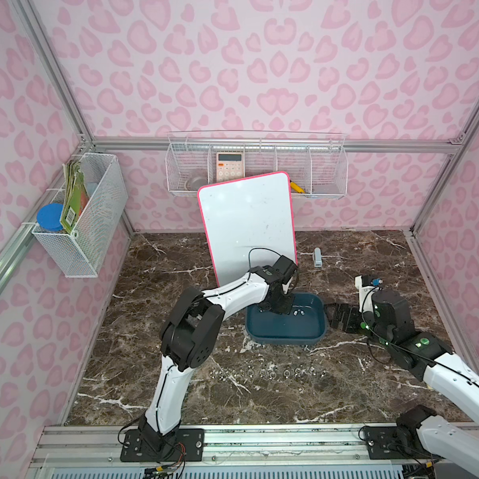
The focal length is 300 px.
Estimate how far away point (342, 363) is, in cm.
88.2
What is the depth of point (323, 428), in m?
0.78
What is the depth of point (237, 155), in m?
0.96
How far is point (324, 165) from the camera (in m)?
1.05
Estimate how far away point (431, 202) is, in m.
1.13
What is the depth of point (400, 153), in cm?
102.3
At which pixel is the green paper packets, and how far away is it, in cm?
(80, 201), 74.7 cm
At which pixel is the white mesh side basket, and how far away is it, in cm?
(82, 252), 74.2 cm
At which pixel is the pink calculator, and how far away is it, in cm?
(229, 165), 96.1 cm
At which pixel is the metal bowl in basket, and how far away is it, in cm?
(192, 184), 94.7 cm
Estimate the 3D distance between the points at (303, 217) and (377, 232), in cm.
31.0
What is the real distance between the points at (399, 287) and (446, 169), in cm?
44.0
